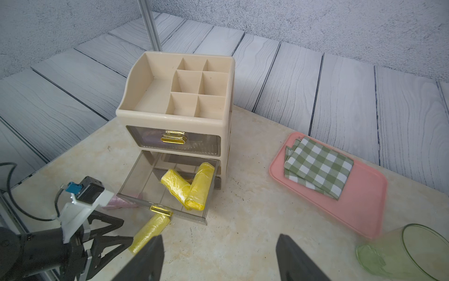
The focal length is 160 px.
**Set the gripper width for the flatter yellow roll near (195, 201): how wide is it?
[A] 37 millimeters
[B] 79 millimeters
[C] 17 millimeters
[D] 167 millimeters**
A

**distance from camera to the flatter yellow roll near (195, 201)?
[A] 313 millimeters
[B] 170 millimeters**
A

